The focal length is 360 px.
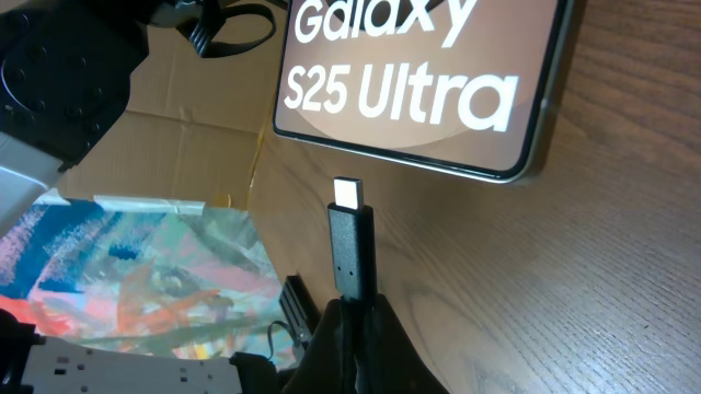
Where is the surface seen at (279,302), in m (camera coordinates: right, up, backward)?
(-0.122, -0.194, -0.642)

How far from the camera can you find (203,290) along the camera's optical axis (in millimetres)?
1015

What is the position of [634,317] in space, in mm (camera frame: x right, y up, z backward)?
(184, -79, -226)

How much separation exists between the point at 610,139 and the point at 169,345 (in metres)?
1.179

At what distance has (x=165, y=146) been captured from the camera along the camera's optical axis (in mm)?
780

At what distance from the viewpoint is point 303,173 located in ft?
2.144

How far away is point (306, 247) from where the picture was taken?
62.3 cm

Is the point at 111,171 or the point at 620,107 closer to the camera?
the point at 620,107

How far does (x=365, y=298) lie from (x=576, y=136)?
252 millimetres

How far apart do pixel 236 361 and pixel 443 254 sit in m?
0.264

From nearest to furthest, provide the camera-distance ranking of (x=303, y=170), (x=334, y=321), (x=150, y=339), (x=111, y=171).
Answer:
(x=334, y=321), (x=303, y=170), (x=111, y=171), (x=150, y=339)

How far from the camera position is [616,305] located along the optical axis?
23.5cm

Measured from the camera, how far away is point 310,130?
0.098m

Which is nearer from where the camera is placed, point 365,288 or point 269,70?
point 365,288

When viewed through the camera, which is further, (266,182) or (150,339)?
(150,339)

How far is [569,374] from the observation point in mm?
254

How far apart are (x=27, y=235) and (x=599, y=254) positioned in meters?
1.003

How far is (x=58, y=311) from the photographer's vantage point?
2.808 feet

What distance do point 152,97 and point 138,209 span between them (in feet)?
0.881

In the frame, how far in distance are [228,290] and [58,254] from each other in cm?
42.1

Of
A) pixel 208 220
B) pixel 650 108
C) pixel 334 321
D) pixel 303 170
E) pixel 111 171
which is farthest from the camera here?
pixel 208 220

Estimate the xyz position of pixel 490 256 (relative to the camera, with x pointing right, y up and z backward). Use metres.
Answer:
(0.128, -0.055, -0.317)

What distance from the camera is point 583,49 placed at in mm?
266
